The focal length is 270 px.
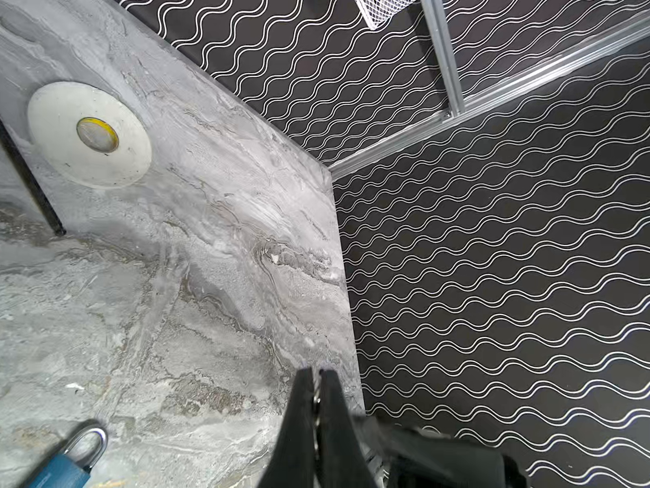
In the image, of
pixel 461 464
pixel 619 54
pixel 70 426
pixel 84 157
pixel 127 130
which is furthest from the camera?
pixel 619 54

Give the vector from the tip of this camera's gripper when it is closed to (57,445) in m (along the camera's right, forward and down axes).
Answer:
(-0.231, 0.147, 0.118)

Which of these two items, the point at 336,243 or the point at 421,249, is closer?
the point at 421,249

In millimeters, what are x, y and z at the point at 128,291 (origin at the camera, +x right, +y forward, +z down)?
(-227, 314, 50)

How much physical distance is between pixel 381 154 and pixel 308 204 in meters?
0.30

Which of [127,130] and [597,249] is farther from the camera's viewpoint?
[597,249]

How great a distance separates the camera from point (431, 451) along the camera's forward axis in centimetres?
13.4

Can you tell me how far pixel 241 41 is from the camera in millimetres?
491

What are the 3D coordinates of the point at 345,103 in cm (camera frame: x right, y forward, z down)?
(5.2, 66.6, -32.8)

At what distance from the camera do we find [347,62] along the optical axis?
564 millimetres

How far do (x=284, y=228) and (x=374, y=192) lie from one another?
0.36 m

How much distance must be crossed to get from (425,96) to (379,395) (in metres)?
0.72

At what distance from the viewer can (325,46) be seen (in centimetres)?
52.4

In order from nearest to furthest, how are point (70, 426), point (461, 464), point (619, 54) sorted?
point (461, 464) < point (70, 426) < point (619, 54)

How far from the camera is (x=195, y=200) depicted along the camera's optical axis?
416 mm

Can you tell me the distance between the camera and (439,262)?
693mm

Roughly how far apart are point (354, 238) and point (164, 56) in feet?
2.02

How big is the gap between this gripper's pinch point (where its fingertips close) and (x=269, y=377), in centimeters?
40.9

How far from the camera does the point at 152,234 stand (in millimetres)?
350

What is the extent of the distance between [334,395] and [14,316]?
314 millimetres

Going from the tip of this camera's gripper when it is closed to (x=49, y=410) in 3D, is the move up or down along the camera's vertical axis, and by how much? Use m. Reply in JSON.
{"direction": "down", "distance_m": 0.091}

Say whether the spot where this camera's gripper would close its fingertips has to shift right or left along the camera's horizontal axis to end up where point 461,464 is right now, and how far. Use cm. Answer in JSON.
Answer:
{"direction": "right", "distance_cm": 6.6}

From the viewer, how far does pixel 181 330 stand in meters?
0.36

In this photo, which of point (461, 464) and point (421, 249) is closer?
point (461, 464)

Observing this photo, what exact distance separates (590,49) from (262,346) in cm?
88.5

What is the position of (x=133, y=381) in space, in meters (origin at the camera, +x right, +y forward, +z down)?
(-0.209, 0.300, 0.138)

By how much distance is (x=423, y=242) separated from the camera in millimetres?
727
